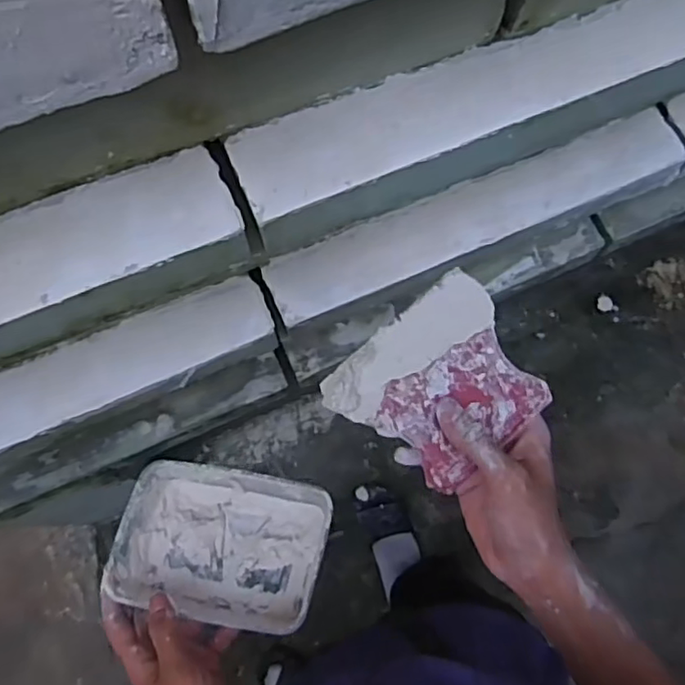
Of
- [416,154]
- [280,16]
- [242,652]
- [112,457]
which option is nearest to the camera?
[280,16]

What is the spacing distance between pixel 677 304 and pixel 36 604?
1745 mm

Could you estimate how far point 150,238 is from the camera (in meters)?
0.520

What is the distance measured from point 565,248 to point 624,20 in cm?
58.1

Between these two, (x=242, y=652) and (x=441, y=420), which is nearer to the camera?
(x=441, y=420)

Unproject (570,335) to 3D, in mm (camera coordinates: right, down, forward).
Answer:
(599, -20, 1641)

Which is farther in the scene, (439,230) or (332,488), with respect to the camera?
(332,488)

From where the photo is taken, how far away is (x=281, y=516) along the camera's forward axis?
560mm

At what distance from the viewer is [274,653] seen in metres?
1.409

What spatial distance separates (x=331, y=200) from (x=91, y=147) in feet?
0.640

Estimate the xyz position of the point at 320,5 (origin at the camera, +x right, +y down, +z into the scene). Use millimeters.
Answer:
(-11, -176, 325)

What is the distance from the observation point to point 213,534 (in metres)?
0.558

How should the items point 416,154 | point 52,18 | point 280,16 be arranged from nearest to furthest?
1. point 52,18
2. point 280,16
3. point 416,154

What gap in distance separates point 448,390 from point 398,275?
0.424 m

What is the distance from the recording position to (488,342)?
0.418 m

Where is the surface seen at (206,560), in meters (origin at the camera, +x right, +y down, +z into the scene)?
(-0.116, 0.186, 0.549)

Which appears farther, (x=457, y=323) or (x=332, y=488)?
(x=332, y=488)

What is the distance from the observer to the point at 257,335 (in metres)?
0.800

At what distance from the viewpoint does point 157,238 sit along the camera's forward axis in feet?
1.708

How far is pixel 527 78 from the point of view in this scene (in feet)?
1.857

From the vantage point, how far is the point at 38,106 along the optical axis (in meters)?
0.312

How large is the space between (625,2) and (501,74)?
0.490ft

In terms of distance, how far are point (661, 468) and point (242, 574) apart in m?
1.352
